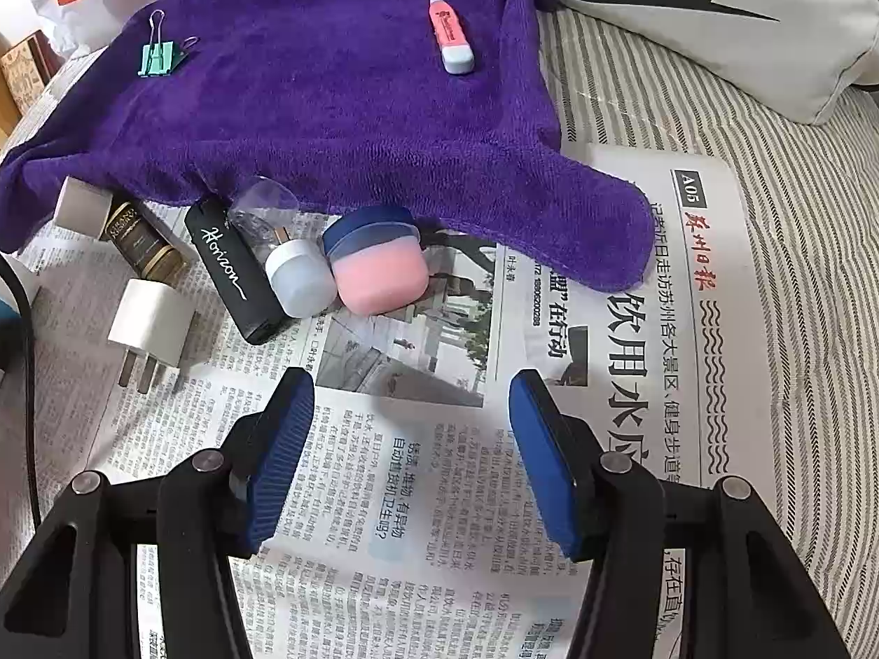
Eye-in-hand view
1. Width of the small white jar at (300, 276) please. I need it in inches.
I'd say 0.9 in.
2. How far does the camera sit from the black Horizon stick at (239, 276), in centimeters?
Roughly 16.3 cm.
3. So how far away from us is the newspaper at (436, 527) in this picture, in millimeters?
Its depth is about 118 mm.
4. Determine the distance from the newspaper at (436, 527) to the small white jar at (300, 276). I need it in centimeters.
That's roughly 9.7 cm.
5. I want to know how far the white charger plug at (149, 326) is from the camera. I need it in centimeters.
Approximately 14.3 cm.
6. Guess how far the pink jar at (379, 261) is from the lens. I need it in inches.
Its depth is about 6.0 in.
